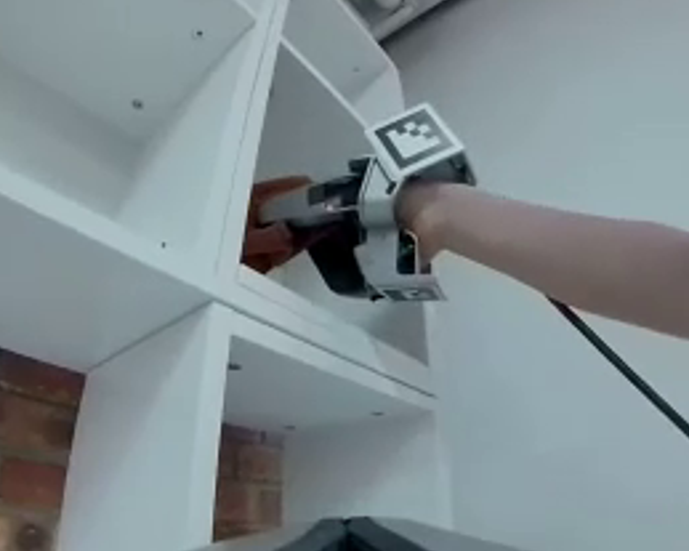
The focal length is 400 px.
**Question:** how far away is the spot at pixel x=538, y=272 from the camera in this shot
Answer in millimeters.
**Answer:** 272 mm

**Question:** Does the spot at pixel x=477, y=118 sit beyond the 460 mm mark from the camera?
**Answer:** yes

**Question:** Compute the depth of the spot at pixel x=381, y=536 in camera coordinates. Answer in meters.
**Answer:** 0.092 m

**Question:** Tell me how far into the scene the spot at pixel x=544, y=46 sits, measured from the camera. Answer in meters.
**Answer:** 1.022 m

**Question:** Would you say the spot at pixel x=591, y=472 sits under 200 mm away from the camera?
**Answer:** no

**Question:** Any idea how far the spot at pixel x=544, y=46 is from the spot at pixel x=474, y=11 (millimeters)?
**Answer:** 418 mm

